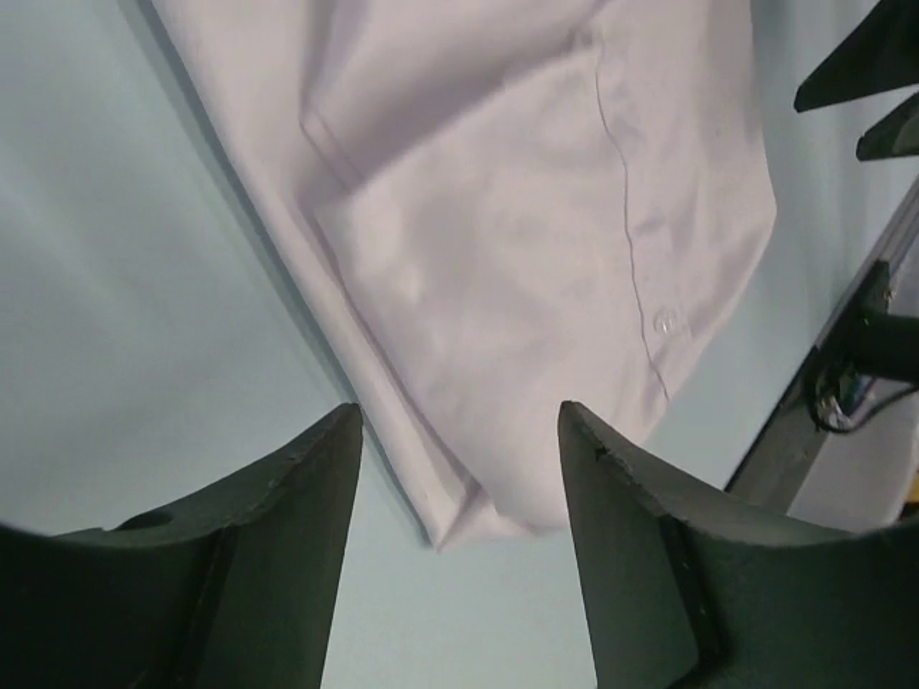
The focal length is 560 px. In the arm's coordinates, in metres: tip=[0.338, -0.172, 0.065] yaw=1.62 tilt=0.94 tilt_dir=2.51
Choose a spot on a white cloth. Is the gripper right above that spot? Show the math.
White cloth: at (511, 194)
Spot straight below the gripper: (368, 382)
Gap right in the image ≈ 0.054 m
Gap up in the image ≈ 0.060 m
Image right, in the arm's axes = (cos(yaw), sin(yaw)) = (cos(1.62), sin(1.62)) = (-0.049, 0.999)
Image up, in the arm's axes = (-sin(yaw), cos(yaw)) = (-0.999, -0.049)
Move = gap right × image right + gap up × image up = 0.054 × (-0.049, 0.999) + 0.060 × (-0.999, -0.049) = (-0.063, 0.051) m
Target = tip + move = (0.338, -0.172) + (-0.063, 0.051) = (0.275, -0.121) m
Distance to move = √((-0.063)² + 0.051²) = 0.081 m
Lined up (within 0.02 m)? 0.081 ≥ 0.02, so no
